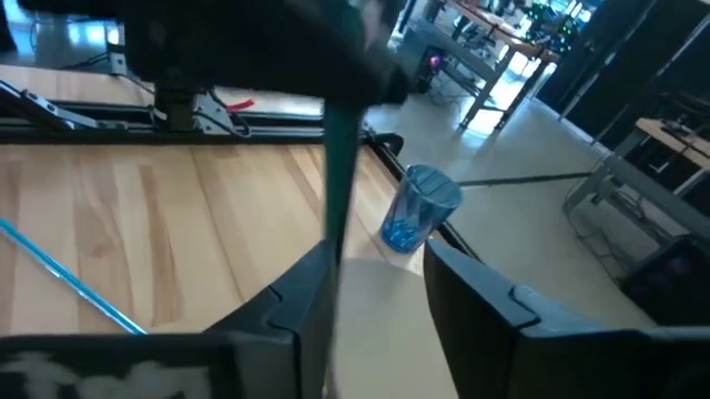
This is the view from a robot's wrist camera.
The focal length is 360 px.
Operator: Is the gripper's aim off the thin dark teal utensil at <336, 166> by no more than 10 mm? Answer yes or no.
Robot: No.
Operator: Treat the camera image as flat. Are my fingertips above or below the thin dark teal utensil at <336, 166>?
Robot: Below.
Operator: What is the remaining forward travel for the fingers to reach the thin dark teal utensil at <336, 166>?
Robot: 7 mm.
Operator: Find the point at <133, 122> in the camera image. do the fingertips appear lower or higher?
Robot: Lower.
